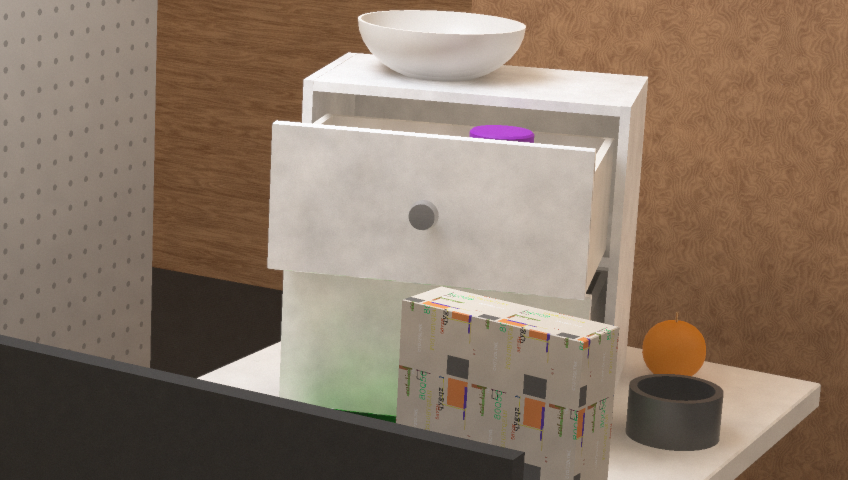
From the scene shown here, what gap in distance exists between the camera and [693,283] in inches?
96.74

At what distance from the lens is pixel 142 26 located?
97.07 inches

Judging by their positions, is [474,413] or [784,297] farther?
[784,297]

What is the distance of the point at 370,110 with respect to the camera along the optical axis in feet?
7.231

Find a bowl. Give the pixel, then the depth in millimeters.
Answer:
(440, 48), 1990 millimeters

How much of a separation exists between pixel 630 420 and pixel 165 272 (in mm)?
3147

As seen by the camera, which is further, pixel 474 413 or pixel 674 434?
pixel 674 434

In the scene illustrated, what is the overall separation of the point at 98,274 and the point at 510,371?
971mm

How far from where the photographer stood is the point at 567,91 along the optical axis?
2.023 m

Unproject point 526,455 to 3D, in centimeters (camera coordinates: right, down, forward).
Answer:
(8.2, 17.3, 162.1)

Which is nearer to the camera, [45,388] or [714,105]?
[45,388]

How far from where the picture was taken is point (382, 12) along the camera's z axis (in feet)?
6.950

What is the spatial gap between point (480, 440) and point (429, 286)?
298 millimetres

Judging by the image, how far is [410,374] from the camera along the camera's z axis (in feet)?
5.491

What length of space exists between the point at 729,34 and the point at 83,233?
80.4 cm

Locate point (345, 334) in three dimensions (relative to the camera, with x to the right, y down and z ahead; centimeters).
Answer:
(-7.5, 9.1, 194.2)

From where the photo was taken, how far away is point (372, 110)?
2203 millimetres

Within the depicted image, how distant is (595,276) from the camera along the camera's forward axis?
6.847 feet
